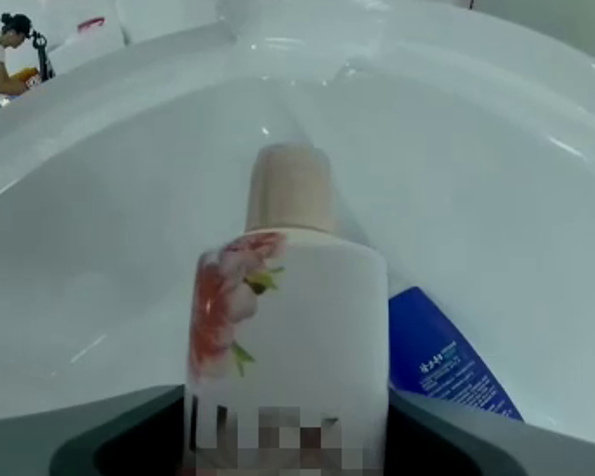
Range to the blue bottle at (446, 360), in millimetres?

133mm

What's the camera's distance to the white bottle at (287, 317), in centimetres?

7.4cm

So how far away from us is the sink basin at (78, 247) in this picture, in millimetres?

155mm

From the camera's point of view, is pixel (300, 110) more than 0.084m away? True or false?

True

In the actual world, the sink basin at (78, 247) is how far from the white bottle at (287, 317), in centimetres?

17.5cm

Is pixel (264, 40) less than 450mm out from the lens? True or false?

True

